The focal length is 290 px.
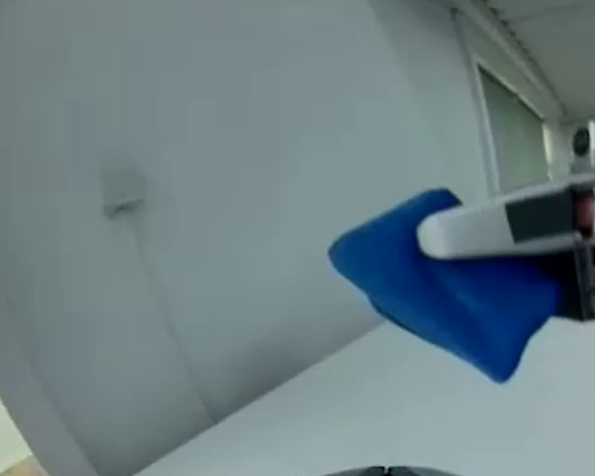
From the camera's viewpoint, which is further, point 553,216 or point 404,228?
point 404,228

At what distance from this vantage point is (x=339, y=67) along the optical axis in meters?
0.975

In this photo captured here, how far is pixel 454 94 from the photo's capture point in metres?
1.447

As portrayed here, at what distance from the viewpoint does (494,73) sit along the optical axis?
7.097 feet

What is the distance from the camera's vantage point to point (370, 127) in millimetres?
1034

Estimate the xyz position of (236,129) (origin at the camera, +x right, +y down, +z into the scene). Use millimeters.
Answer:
(-158, -276, 767)

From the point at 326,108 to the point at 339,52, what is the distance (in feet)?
0.807

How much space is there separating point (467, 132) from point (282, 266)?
1.407 metres

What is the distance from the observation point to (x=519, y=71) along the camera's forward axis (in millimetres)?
2254

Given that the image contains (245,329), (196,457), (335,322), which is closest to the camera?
(196,457)

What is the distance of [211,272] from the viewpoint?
696 mm

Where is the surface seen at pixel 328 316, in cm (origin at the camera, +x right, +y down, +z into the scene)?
(8.7, 23.4, 85.4)

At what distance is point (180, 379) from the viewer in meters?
0.613

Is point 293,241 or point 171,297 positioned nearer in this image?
point 171,297

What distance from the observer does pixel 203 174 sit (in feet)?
2.339

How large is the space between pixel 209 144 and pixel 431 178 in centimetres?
93.7

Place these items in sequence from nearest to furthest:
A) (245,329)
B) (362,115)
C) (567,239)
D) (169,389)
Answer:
1. (567,239)
2. (169,389)
3. (245,329)
4. (362,115)

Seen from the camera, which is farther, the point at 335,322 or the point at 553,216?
the point at 335,322

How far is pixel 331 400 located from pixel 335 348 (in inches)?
13.97

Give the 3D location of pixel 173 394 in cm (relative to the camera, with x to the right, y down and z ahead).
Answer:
(-30.0, 33.2, 59.6)

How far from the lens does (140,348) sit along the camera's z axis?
585 millimetres

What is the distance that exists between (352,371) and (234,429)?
0.283m

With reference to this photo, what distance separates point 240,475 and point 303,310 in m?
0.483
